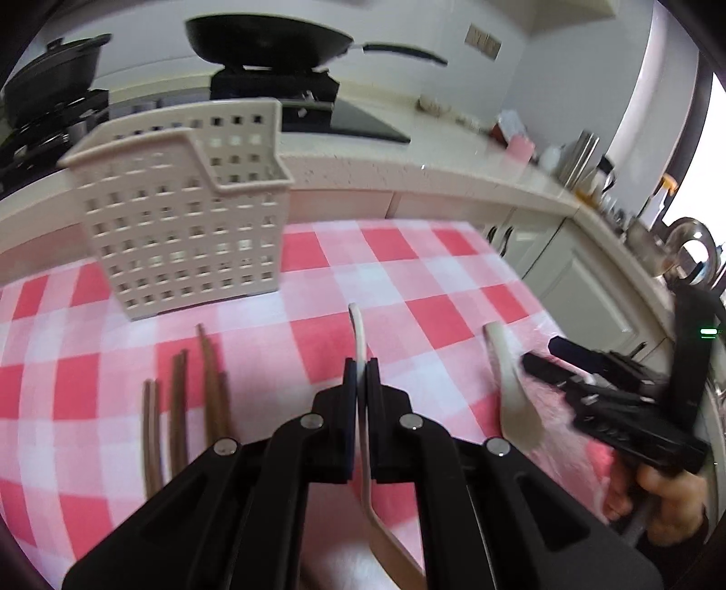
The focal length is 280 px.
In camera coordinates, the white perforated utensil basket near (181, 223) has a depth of 144 mm.
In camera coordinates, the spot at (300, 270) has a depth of 264 mm.
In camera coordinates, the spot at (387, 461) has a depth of 70 mm.
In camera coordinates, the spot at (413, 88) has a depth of 739 mm.
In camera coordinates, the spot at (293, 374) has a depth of 193 mm.
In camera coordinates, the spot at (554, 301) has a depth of 702 mm.
